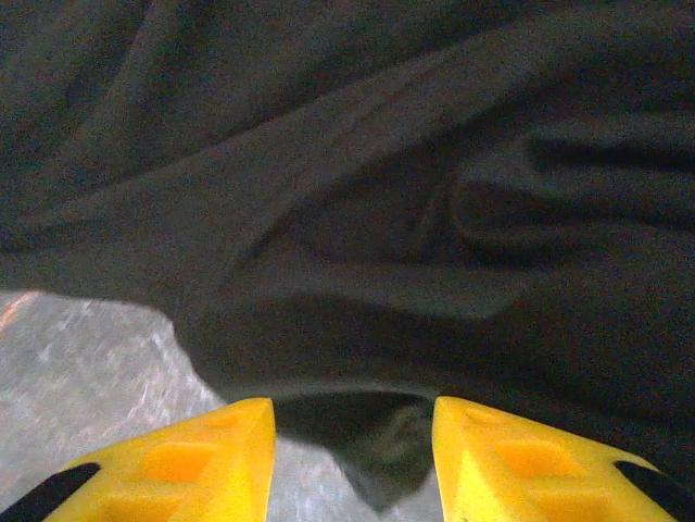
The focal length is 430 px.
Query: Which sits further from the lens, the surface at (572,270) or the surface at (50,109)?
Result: The surface at (50,109).
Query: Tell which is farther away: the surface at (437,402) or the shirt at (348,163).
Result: The shirt at (348,163).
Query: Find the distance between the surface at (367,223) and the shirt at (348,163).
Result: 1.6 cm.
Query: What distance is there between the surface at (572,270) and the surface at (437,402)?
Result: 4.2 cm.
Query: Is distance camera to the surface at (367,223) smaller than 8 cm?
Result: No.
